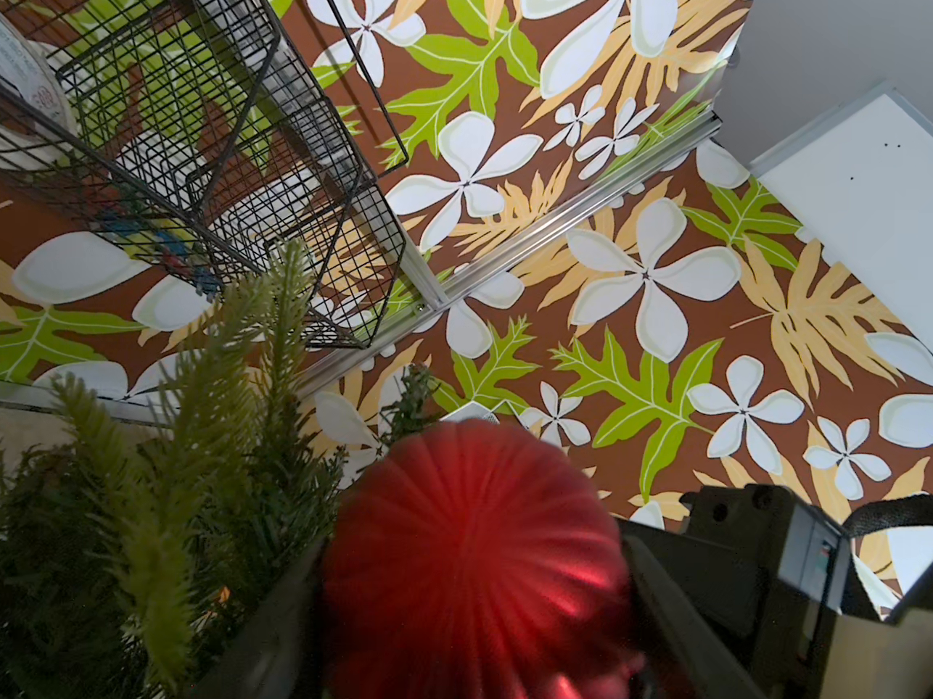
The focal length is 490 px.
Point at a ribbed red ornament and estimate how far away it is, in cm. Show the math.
Location: (474, 567)
Edge pixels: (323, 576), (628, 576)
Apparent size = 628 − 323 = 305 px
True size ≈ 4.7 cm
Distance from the camera = focal length × true size ÷ apparent size = 490 × 4.7 ÷ 305 = 7.6 cm
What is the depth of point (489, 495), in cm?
7.6
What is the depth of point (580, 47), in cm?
53.7
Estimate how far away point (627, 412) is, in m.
0.72
